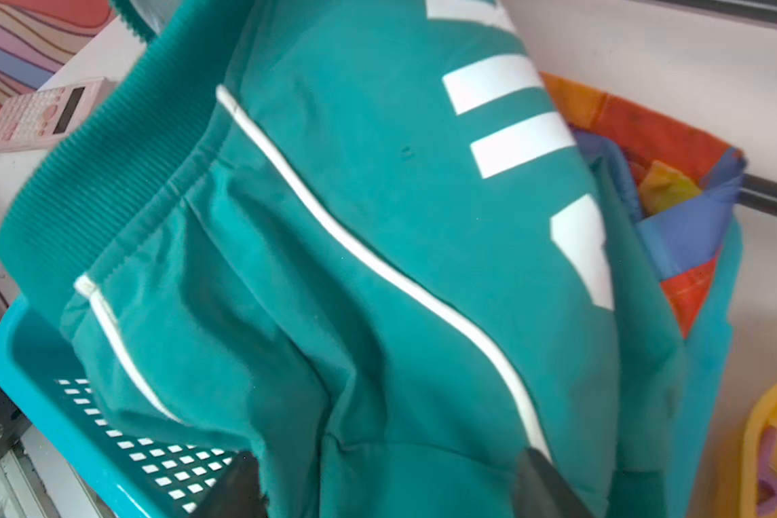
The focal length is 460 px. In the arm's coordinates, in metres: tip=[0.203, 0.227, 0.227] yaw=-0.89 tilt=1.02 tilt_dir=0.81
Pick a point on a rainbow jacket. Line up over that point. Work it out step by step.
Rainbow jacket: at (672, 185)
Going straight down, the gripper lands at: (454, 501)
Offset right in the picture ≈ 0.118 m
Offset up in the picture ≈ 0.120 m
Picture right, in the arm's axes = (cos(yaw), sin(yaw)) = (cos(-0.89), sin(-0.89)) = (0.629, -0.777)
Picture up, in the arm's axes = (-sin(yaw), cos(yaw)) = (0.777, 0.629)
Move = offset right · picture right + offset up · picture up = 0.118 · (0.629, -0.777) + 0.120 · (0.777, 0.629) = (0.167, -0.016) m
Target = tip + move = (0.203, 0.227) + (0.167, -0.016) = (0.370, 0.211) m
Length of the move = √(0.167² + (-0.016)²) = 0.168 m
Lined up before moving (within 0.02 m)? 0.168 ≥ 0.02, so no
